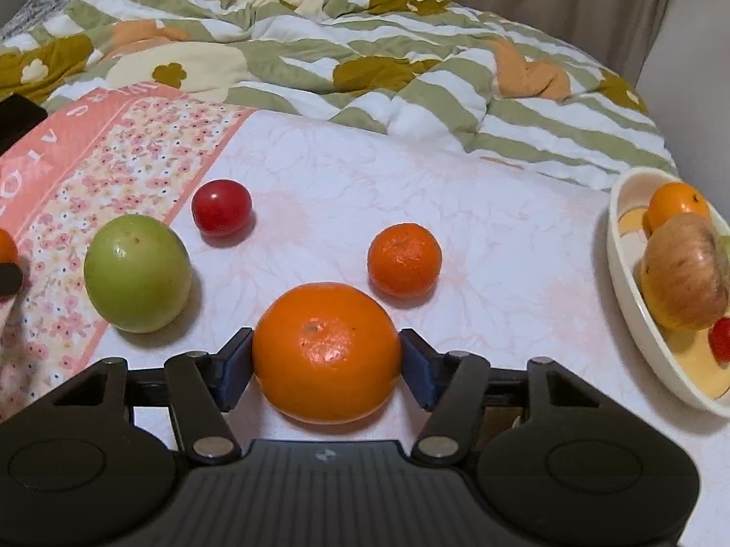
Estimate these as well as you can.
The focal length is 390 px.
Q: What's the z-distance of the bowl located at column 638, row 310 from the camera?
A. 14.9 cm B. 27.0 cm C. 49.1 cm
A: A
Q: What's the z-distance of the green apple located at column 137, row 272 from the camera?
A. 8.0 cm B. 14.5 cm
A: B
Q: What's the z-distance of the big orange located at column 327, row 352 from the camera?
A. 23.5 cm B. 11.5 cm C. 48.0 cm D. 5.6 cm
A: B
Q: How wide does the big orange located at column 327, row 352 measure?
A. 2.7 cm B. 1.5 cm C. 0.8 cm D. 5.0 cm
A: D
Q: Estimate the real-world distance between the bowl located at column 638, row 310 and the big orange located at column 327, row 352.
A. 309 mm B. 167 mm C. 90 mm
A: B
